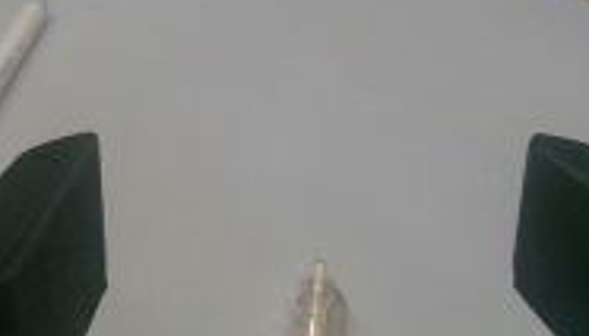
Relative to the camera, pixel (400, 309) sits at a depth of 23 centimeters.
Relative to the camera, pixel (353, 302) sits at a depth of 23 centimeters.
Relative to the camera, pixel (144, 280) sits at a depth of 23 centimeters.
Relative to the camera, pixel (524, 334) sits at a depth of 23 centimeters.
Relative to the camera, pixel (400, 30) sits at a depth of 39 centimeters.
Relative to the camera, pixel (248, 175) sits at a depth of 28 centimeters.
